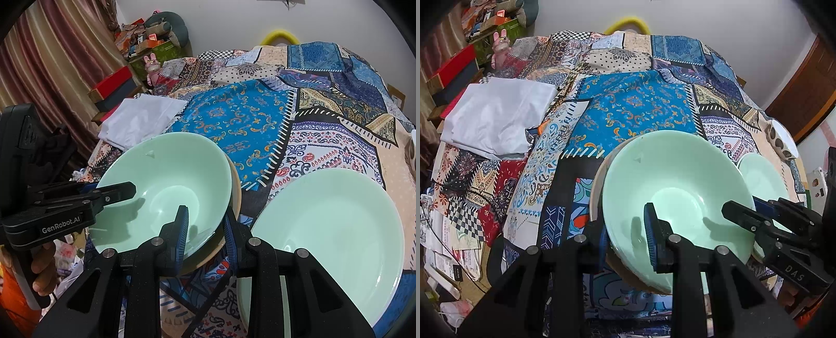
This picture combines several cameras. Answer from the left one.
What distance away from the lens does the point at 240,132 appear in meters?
0.243

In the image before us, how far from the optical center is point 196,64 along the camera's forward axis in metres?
0.811

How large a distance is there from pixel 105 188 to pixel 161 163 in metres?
0.073

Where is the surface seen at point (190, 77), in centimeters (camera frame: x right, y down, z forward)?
(-7.3, -54.3, 80.2)

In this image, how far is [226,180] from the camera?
12.3 cm

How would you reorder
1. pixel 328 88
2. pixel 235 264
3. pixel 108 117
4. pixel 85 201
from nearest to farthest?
pixel 235 264, pixel 85 201, pixel 328 88, pixel 108 117

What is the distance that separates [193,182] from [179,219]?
0.077 meters

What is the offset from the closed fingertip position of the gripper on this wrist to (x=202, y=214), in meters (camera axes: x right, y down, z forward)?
(-0.002, 0.003, 0.022)

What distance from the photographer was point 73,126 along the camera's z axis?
109.2 centimetres

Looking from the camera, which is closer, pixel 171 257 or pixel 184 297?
pixel 171 257

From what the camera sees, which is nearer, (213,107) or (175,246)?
(175,246)

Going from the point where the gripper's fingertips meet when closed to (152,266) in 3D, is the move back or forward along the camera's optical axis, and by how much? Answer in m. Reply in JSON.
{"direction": "back", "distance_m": 0.070}

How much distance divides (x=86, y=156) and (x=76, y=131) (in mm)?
288

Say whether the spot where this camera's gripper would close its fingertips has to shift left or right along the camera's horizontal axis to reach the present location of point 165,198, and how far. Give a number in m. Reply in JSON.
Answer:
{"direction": "left", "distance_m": 0.045}

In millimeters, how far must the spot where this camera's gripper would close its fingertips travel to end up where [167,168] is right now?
84

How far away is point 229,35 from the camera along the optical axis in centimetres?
107.3

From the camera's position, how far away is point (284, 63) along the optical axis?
0.487m

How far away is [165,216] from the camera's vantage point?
0.169 meters

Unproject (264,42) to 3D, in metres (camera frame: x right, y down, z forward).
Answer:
(0.534, -1.141, 0.985)

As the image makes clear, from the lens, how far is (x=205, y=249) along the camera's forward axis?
0.110m

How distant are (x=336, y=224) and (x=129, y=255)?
0.564 ft

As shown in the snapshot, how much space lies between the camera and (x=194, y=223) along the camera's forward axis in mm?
152

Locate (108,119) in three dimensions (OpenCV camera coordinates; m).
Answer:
(-0.455, -0.255, 0.642)

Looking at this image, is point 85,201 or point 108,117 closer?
point 85,201

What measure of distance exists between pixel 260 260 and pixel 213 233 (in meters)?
0.041

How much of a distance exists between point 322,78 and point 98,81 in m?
1.723

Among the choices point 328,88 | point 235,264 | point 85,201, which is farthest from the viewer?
point 328,88
